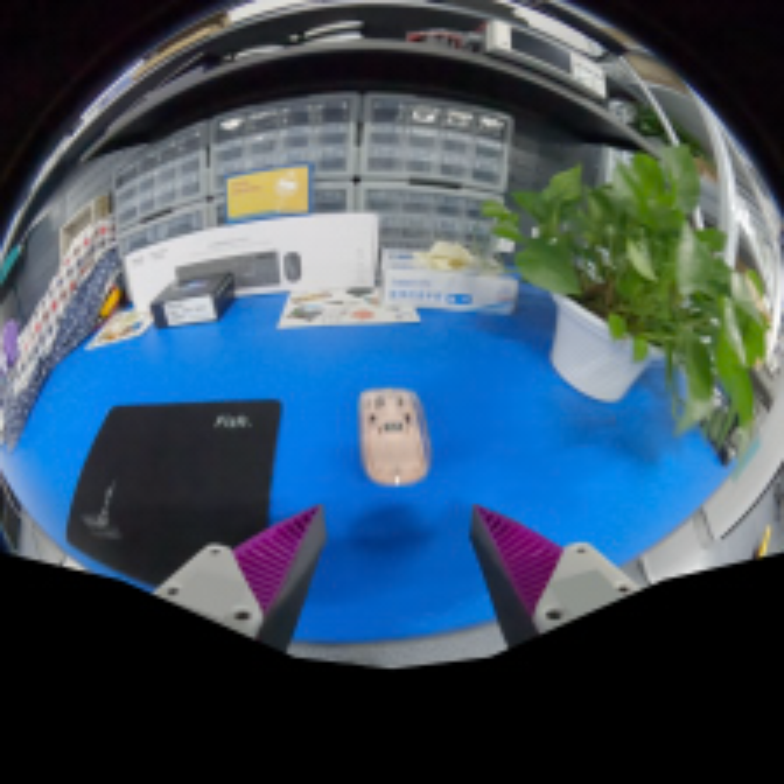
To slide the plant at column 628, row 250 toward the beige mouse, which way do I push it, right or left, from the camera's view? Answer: Left.
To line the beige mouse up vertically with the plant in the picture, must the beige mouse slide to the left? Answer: No.
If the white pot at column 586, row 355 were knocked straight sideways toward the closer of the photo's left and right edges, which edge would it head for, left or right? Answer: Right.
